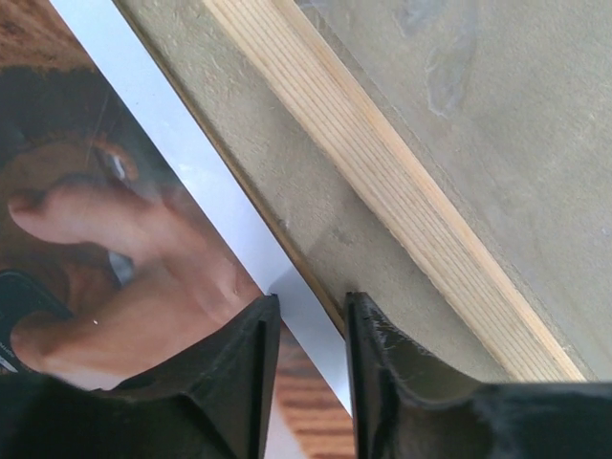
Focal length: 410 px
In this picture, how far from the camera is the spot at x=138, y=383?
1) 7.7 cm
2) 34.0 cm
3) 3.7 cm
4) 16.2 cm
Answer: 1
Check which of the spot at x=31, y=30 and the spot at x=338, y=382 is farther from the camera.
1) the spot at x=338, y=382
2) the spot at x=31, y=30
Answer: 1
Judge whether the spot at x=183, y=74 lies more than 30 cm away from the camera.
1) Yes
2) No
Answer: 2
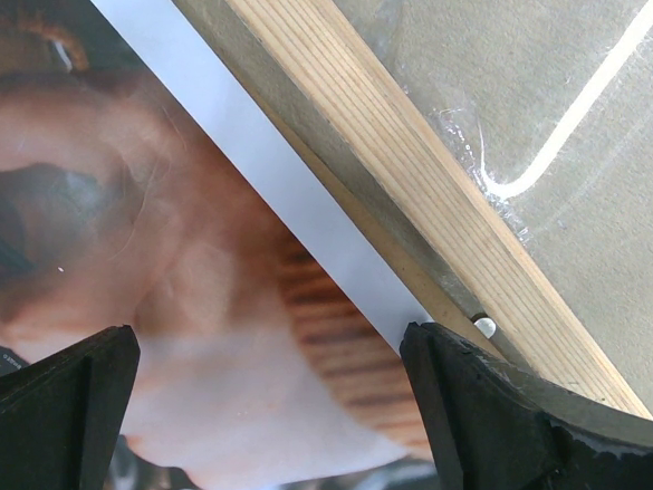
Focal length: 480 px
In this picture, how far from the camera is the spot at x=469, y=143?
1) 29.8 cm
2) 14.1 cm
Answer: 2
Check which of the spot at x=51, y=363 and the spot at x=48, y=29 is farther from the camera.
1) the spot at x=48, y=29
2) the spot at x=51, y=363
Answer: 1
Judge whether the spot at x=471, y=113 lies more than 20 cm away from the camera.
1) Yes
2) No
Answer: 2
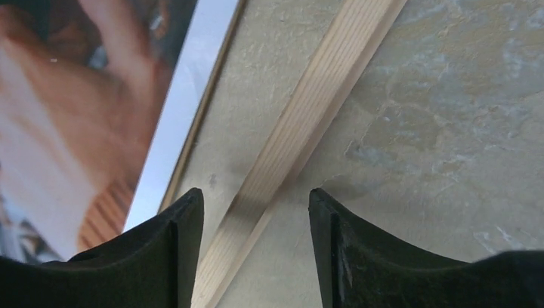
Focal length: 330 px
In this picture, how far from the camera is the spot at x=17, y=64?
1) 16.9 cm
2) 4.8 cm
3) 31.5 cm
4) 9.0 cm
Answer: 1
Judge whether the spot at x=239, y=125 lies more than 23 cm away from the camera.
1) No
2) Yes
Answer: 1
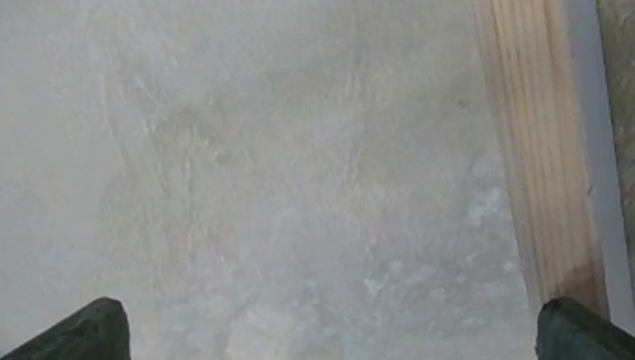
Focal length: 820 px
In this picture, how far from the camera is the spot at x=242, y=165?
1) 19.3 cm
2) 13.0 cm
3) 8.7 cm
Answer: 1
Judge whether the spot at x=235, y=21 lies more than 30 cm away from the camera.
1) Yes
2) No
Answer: 2
